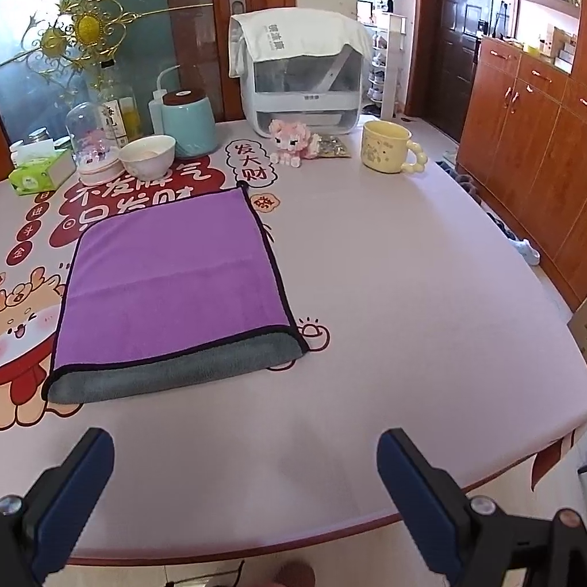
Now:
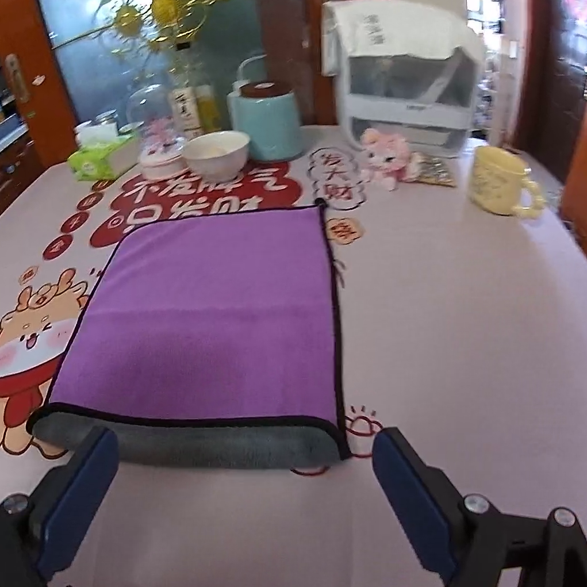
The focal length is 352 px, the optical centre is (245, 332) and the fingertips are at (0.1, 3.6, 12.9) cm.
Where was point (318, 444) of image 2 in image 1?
[284, 344]
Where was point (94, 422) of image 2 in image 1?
[103, 374]
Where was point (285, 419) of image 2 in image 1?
[255, 331]
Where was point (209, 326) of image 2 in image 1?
[175, 286]
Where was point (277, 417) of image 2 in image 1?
[248, 332]
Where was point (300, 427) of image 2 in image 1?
[268, 334]
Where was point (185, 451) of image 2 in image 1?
[183, 373]
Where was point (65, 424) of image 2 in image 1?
[77, 380]
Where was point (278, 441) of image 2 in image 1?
[254, 348]
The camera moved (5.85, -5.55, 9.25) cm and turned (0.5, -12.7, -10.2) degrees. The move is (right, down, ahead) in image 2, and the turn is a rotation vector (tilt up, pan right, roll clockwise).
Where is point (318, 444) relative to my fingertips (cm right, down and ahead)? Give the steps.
Match in image 1: (284, 344)
Lens distortion: too large to triangulate
Depth by eye ~ 25.0 cm
Right of the camera ~ 5.5 cm
Down from the camera ~ 8.4 cm
Offset = (right, down, depth) - fingertips = (5.5, 8.4, 25.0) - (0.1, 3.6, 12.9) = (5.4, 4.8, 12.1) cm
Is that point where the fingertips would close? no
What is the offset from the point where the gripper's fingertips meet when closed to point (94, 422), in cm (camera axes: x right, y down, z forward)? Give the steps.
Match in image 1: (103, 374)
Lens distortion: large, but it has little effect on this depth
Corrected for the turn = (103, 374) rotated by (-0.5, 12.7, 10.2) degrees = (182, 357)
Parallax in x = 182 - 94 = 88 px
Pixels from centre = 182 - 245 = -63 px
Depth = (focal length * move right - pixels from centre * move ahead) / parallax = (352 * 5.85 - (-63) * 9.25) / 88 = (2059.2 - (-582.75)) / 88 = 2641.95 / 88 = 30.0 cm
Right of the camera ~ -14.1 cm
Down from the camera ~ 8.4 cm
Offset = (right, down, depth) - fingertips = (-14.1, 8.4, 30.0) - (0.1, 3.6, 12.9) = (-14.2, 4.8, 17.1) cm
Is that point where the fingertips would close? no
